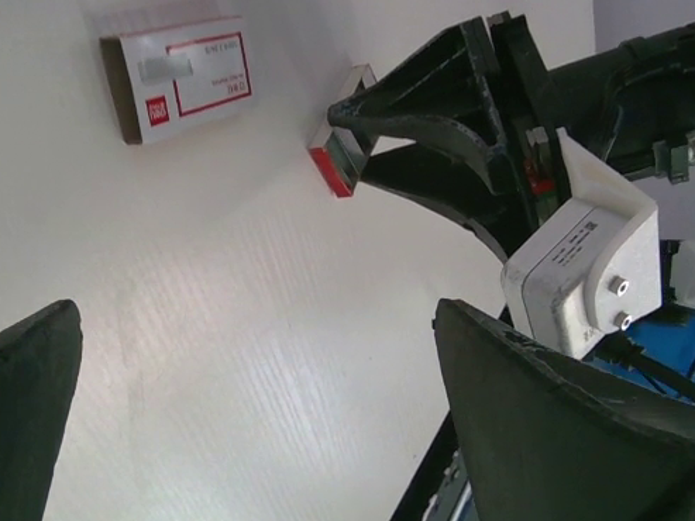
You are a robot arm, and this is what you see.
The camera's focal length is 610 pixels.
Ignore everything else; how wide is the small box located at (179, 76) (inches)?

Around 1.5in

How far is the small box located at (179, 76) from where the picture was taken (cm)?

Around 23.2cm

